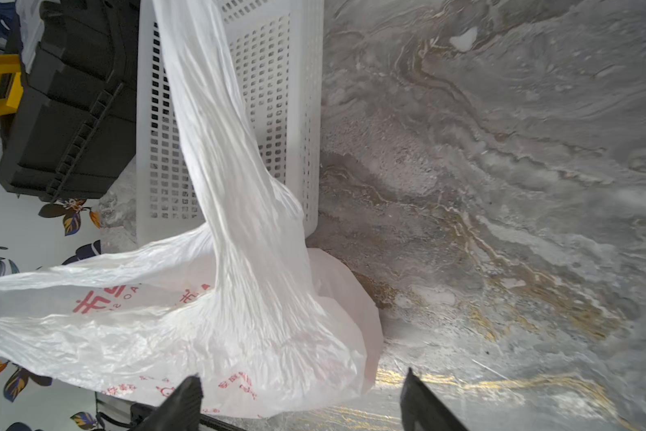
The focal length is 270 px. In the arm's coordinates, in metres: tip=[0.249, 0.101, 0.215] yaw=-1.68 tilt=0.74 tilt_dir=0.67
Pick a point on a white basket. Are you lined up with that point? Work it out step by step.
White basket: pixel (272, 25)
Where the gripper would land if it went straight down: (420, 298)
Gap right in the image: about -0.178 m
Gap up in the image: about 0.324 m
Image right, in the arm's axes = (cos(yaw), sin(yaw)) = (cos(-1.68), sin(-1.68)) = (-0.109, -0.994)
Image up, in the arm's axes = (-sin(yaw), cos(yaw)) = (0.994, -0.109)
Move = gap right * image right + gap up * image up = -0.178 * (-0.109, -0.994) + 0.324 * (0.994, -0.109) = (0.341, 0.142) m
Target = tip + move = (0.249, 0.101) + (0.341, 0.142) = (0.590, 0.243) m
Length of the move = sqrt(0.341^2 + 0.142^2) = 0.369 m
Lined up (within 0.02 m)? 0.369 >= 0.02, so no
